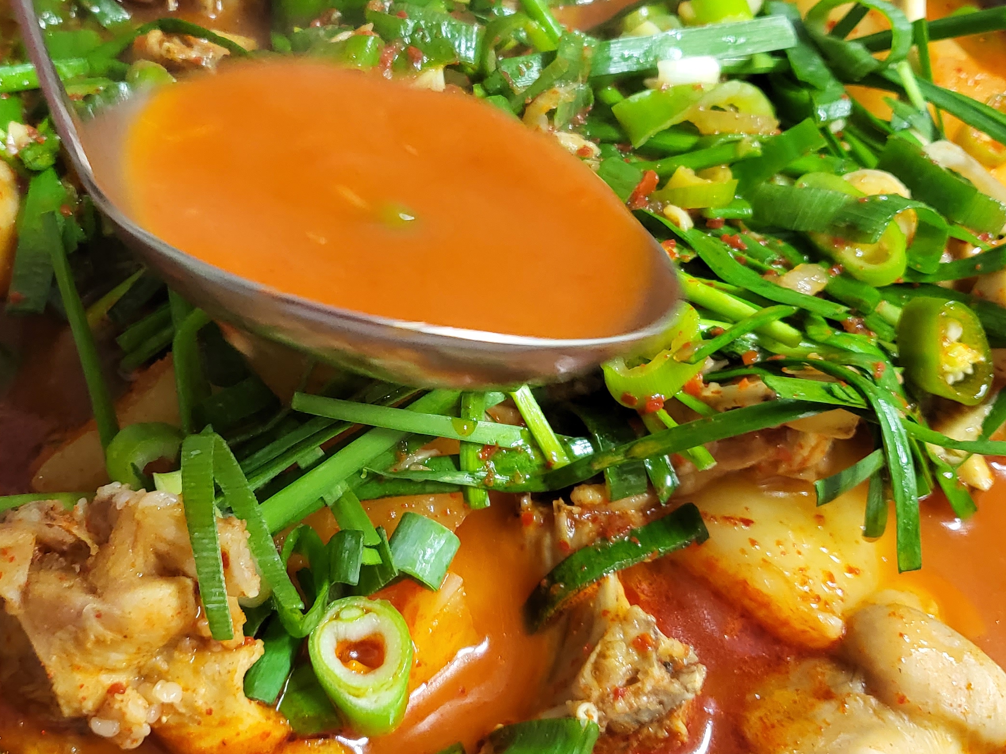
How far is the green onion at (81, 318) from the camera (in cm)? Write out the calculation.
Edges: (47, 212), (112, 440)
Physical size ≈ 5.2 cm
Apparent size = sqrt((112 - 47)^2 + (440 - 212)^2) = 237 px
Focal length ≈ 1440 px
Depth = focal length * physical size / apparent size = 1440 * 5.2 / 237 = 31.6 cm
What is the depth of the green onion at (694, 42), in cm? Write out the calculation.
Edges: (592, 61), (797, 34)
Physical size ≈ 5.6 cm
Apparent size = sqrt((797 - 592)^2 + (61 - 34)^2) = 207 px
Depth = focal length * physical size / apparent size = 1440 * 5.6 / 207 = 39.0 cm
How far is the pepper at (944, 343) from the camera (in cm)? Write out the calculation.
Edges: (944, 298), (945, 398)
Physical size ≈ 2.0 cm
Apparent size = sqrt((945 - 944)^2 + (398 - 298)^2) = 100 px
Depth = focal length * physical size / apparent size = 1440 * 2.0 / 100 = 28.8 cm
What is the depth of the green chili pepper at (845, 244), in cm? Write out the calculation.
Edges: (809, 233), (914, 233)
Physical size ≈ 2.6 cm
Apparent size = 914 - 809 = 105 px
Depth = focal length * physical size / apparent size = 1440 * 2.6 / 105 = 35.7 cm
